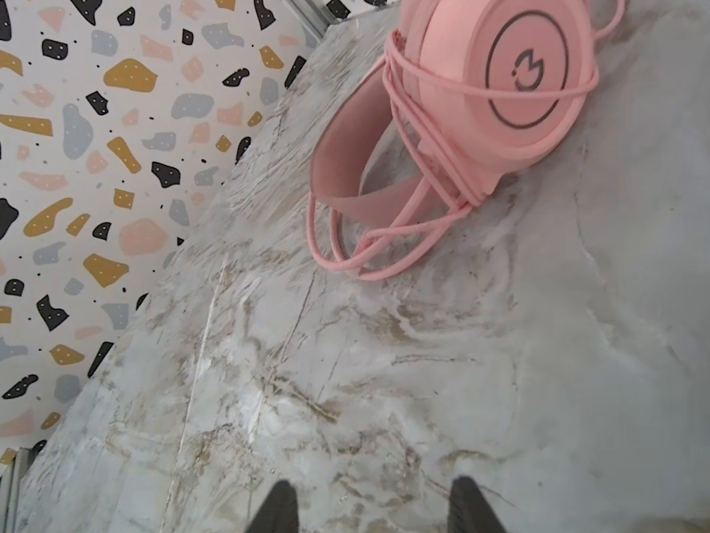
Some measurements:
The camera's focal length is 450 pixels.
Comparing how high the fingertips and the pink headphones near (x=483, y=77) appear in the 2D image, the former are lower.
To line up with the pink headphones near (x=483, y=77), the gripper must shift right.
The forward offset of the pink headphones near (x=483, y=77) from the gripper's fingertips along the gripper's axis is 16.5 centimeters.
